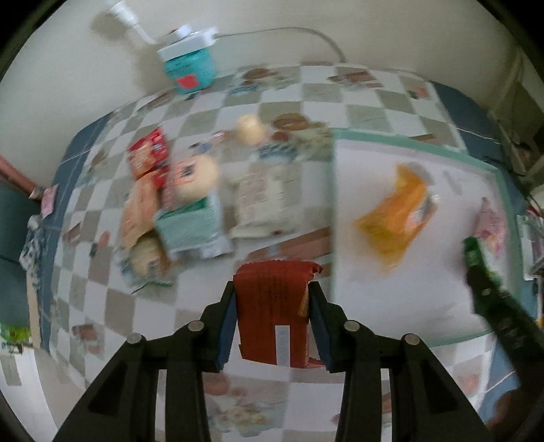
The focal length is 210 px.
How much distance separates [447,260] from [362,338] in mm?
194

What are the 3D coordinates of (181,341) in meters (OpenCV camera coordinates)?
(-0.035, 0.042, 0.068)

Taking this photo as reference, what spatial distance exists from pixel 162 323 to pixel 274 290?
17.5 centimetres

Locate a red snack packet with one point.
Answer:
(275, 306)

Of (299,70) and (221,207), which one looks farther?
(299,70)

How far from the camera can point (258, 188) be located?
0.214 meters

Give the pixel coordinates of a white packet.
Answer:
(262, 204)

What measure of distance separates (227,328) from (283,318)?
0.031m

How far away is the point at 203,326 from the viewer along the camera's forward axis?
3.04 inches

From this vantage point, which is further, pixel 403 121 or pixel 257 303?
pixel 403 121

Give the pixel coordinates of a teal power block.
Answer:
(189, 65)

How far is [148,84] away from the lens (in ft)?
1.147

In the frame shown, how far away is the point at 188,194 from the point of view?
0.675 ft

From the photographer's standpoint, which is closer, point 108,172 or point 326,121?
point 326,121

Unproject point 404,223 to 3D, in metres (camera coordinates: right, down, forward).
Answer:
(0.112, -0.008, 0.151)

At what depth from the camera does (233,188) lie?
9.45 inches

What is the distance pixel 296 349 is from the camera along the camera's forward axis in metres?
0.104

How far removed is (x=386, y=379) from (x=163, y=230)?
0.272m

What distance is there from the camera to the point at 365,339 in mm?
68

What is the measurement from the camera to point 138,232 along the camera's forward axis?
20.3 cm
